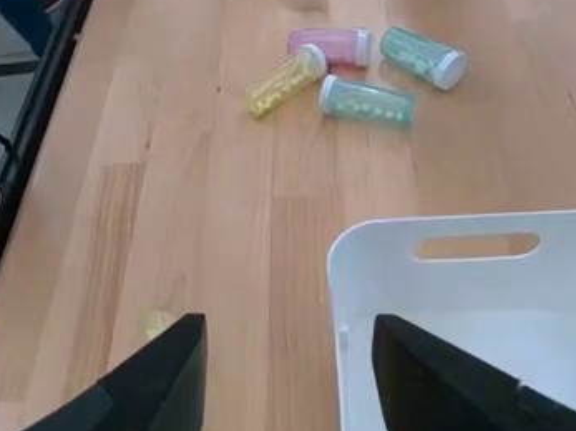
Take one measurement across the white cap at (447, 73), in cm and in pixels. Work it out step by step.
Physical size ≈ 2.7 cm
Endpoints: (437, 87), (462, 54)
Size in pixels = √((462 - 437)² + (87 - 54)²) = 41 px
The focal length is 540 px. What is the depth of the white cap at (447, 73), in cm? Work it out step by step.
Depth = focal length · physical size / size in pixels = 540 · 2.7 / 41 = 35.6 cm
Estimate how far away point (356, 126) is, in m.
0.390
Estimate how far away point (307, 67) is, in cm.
41.1
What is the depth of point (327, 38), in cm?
41.7
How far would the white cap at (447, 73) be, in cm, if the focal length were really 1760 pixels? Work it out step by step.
Depth = focal length · physical size / size in pixels = 1760 · 2.7 / 41 = 115.9 cm
